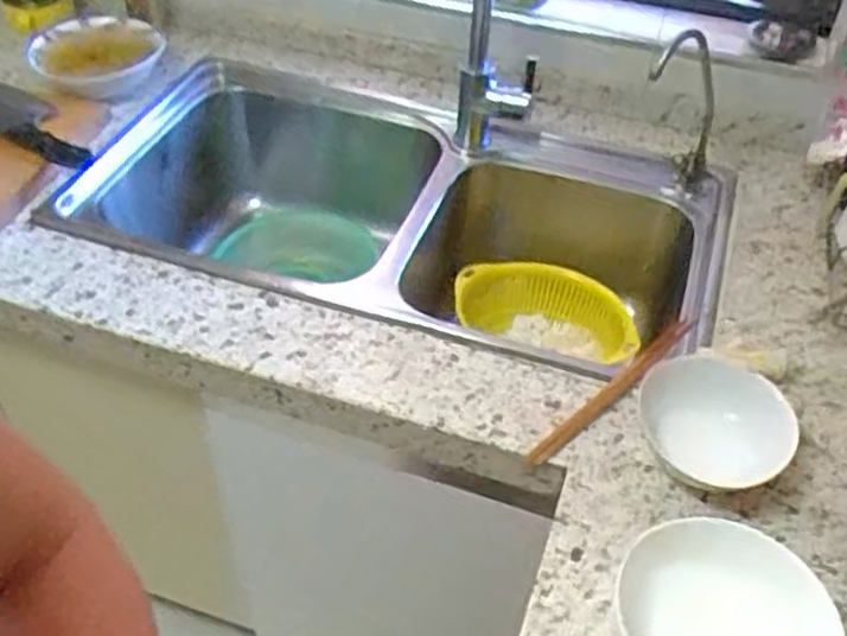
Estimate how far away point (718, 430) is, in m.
0.727
